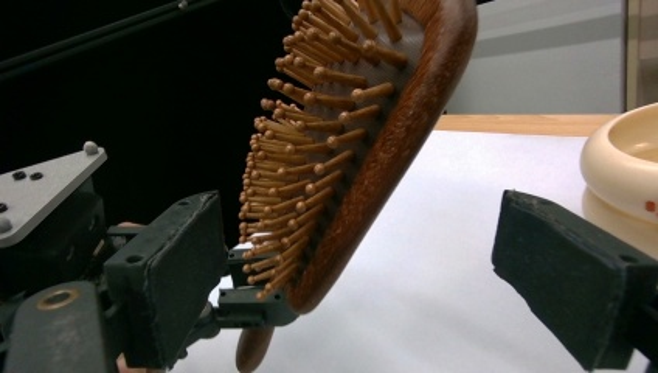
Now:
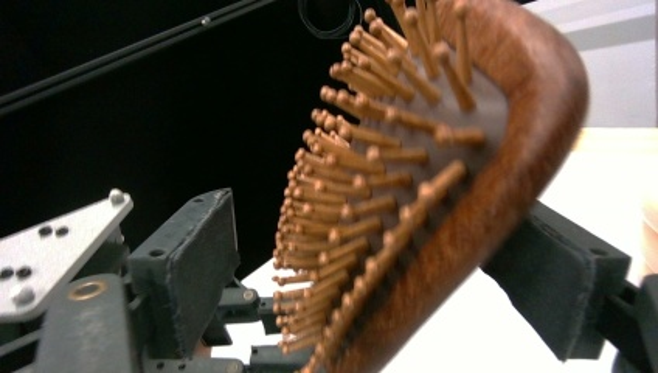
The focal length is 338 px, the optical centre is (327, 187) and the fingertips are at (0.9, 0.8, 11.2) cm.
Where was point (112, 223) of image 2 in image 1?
[85, 171]
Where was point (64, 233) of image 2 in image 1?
[38, 178]
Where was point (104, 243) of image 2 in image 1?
[78, 189]
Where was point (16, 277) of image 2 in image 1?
out of view
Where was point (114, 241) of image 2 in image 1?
[87, 191]
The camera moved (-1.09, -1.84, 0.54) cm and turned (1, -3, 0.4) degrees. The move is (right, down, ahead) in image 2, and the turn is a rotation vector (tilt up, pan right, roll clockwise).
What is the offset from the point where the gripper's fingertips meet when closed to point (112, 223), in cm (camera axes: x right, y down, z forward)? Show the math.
Same point in image 1: (85, 171)
Lens distortion: small
Corrected for the turn = (85, 171) rotated by (-1, 3, -0.4) degrees = (111, 179)
Disparity in y = 179 - 223 = -44 px
Pixels from centre = 179 - 187 = -8 px
Depth = (focal length * move down - pixels from centre * move ahead) / disparity = (338 * (-1.84) - (-8) * 0.54) / (-44) = (-621.92 - (-4.32)) / (-44) = -617.6 / (-44) = 14.0 cm
Right of the camera = (x - centre x) * depth / focal length = (112 - 327) * 14.0 / 338 = -8.9 cm
Down from the camera = (y - centre y) * depth / focal length = (223 - 187) * 14.0 / 338 = 1.5 cm
Offset = (right, down, depth) - fingertips = (-8.9, 1.5, 14.0) - (0.9, 0.8, 11.2) = (-9.8, 0.7, 2.8) cm
Between the fingers? no
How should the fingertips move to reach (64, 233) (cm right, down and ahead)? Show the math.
Same point in image 1: (38, 178)
Lens distortion: small
Corrected for the turn = (38, 178) rotated by (-1, 3, -0.4) degrees = (67, 186)
Disparity in y = 186 - 233 = -47 px
Pixels from centre = 186 - 187 = -1 px
Depth = (focal length * move down - pixels from centre * move ahead) / disparity = (338 * (-1.84) - (-1) * 0.54) / (-47) = (-621.92 - (-0.54)) / (-47) = -621.38 / (-47) = 13.2 cm
Right of the camera = (x - centre x) * depth / focal length = (64 - 327) * 13.2 / 338 = -10.3 cm
Down from the camera = (y - centre y) * depth / focal length = (233 - 187) * 13.2 / 338 = 1.8 cm
Offset = (right, down, depth) - fingertips = (-10.3, 1.8, 13.2) - (0.9, 0.8, 11.2) = (-11.2, 1.0, 2.0) cm
Between the fingers? no
